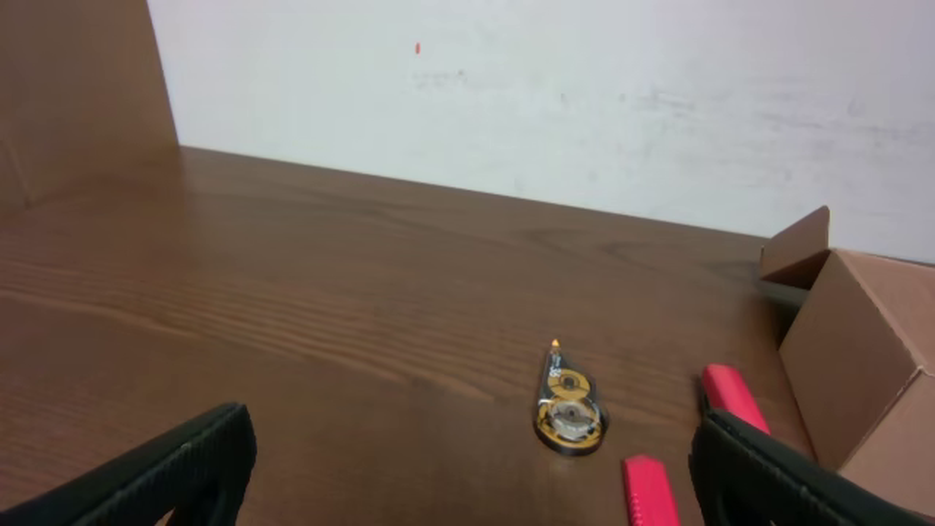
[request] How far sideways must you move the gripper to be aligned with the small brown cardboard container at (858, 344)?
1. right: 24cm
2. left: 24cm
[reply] 1.
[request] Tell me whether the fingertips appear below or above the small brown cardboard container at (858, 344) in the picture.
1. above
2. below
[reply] 2.
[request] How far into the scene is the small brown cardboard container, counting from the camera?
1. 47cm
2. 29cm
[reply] 2.
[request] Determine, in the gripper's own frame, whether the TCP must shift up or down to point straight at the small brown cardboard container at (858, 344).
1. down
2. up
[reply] 1.
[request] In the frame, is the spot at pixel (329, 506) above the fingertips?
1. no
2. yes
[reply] 1.
